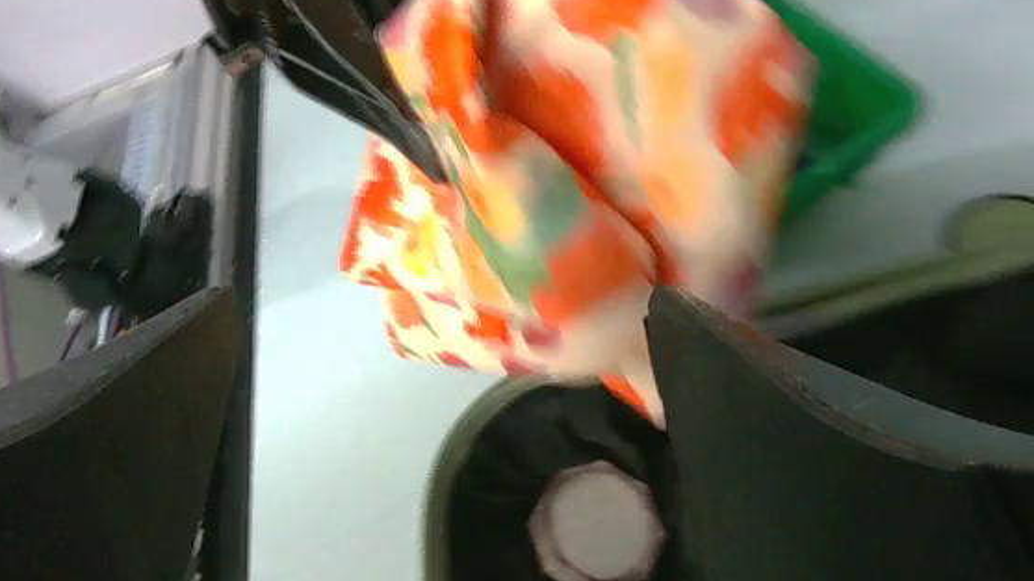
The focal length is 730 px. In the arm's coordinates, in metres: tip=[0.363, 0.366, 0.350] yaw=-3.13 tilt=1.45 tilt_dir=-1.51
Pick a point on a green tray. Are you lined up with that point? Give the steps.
Green tray: at (867, 104)
Going straight down, the gripper lands at: (638, 523)
Error right in the image ≈ 0.174 m
Error up in the image ≈ 0.231 m
Image right, in the arm's axes = (cos(yaw), sin(yaw)) = (cos(-3.13), sin(-3.13)) = (-1.000, -0.012)
Image up, in the arm's axes = (-sin(yaw), cos(yaw)) = (0.012, -1.000)
Move = error right · image right + error up · image up = 0.174 · (-1.000, -0.012) + 0.231 · (0.012, -1.000) = (-0.171, -0.233) m
Goal = tip + move = (0.363, 0.366) + (-0.171, -0.233) = (0.192, 0.133) m
Distance to move = √((-0.171)² + (-0.233)²) = 0.289 m
Lined up (within 0.02 m)? 0.289 ≥ 0.02, so no
